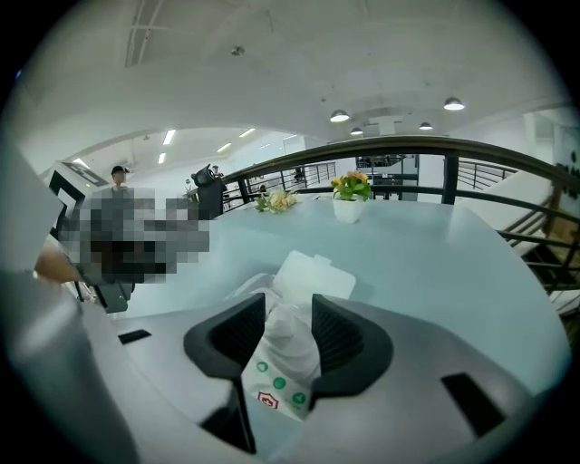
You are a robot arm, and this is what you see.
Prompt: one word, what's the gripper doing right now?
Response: grasping

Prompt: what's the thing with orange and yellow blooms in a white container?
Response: potted flowers

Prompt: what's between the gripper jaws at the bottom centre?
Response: white plastic bag or packet

Prompt: What's the straight distance from the surface at (x=236, y=249) over to the spot at (x=288, y=341)? I need it in inches. Roughly is fine. Answer in JSON.
Response: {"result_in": 12}

Prompt: Distance between the surface at (x=172, y=279) and the surface at (x=388, y=287) please
I need it in inches. Roughly is fine. Answer in JSON.
Response: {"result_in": 18}

Prompt: Which of the two, the spot at (x=288, y=341) or the surface at (x=222, y=207), is further from the camera? Answer in JSON.
Response: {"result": "surface at (x=222, y=207)"}

Prompt: Length of the straight line joining the surface at (x=297, y=268) and the surface at (x=256, y=234)? I need it in inches. Roughly is fine. Answer in JSON.
Response: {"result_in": 11}

